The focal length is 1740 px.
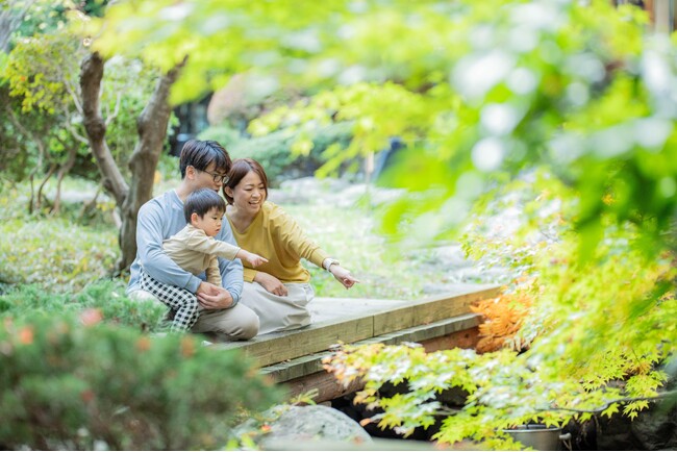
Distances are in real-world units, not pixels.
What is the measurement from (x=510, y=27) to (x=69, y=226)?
22.1 meters

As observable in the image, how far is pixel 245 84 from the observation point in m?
4.54

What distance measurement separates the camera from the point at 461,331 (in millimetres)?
12929

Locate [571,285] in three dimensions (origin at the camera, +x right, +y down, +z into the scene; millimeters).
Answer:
(869, 224, 6483)

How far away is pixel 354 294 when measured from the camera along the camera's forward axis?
741 inches

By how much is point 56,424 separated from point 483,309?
822 centimetres

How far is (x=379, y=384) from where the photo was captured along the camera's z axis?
24.6ft

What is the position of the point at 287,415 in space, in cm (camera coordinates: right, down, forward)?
(-21, 80, 735)

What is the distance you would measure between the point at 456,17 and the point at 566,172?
46 cm

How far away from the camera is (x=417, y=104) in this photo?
4278 millimetres

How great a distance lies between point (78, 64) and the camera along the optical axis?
2067 cm

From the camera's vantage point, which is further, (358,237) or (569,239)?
(358,237)

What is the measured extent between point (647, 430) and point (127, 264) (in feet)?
28.3

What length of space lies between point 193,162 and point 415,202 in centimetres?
536

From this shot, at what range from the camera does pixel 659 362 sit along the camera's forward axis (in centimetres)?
1043

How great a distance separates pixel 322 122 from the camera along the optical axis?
4932 millimetres

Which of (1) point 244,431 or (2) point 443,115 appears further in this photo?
(1) point 244,431

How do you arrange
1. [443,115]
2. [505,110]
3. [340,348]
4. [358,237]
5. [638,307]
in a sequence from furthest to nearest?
[358,237] > [340,348] > [638,307] > [443,115] > [505,110]

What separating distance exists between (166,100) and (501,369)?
1016cm

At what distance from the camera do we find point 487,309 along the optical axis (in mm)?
12587

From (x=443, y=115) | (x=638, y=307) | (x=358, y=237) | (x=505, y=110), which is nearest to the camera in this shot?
(x=505, y=110)

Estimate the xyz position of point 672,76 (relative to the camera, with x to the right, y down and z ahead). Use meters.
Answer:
(0.74, -0.33, 3.85)

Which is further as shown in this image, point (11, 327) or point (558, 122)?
point (11, 327)
